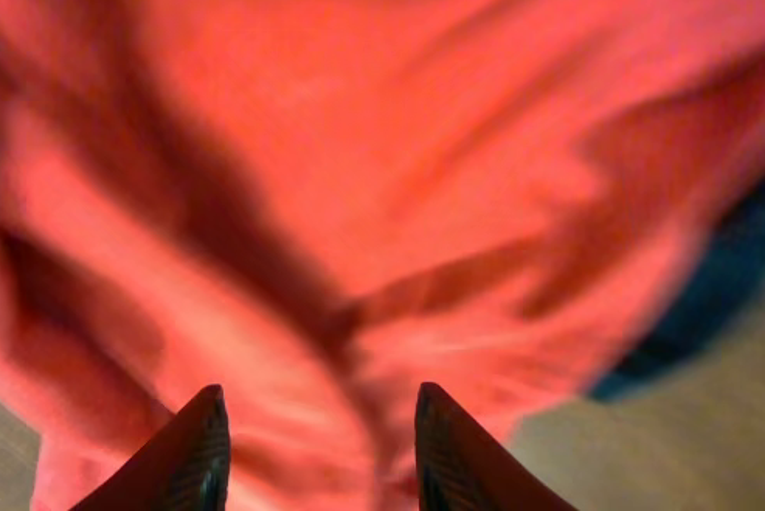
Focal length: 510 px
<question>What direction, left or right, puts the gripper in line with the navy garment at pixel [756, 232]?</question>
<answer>Right, that's it.</answer>
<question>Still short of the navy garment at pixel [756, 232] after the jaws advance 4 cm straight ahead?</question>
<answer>yes</answer>
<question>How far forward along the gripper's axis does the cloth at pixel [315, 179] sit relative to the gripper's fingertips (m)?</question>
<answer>0.090 m in the pointing direction.</answer>
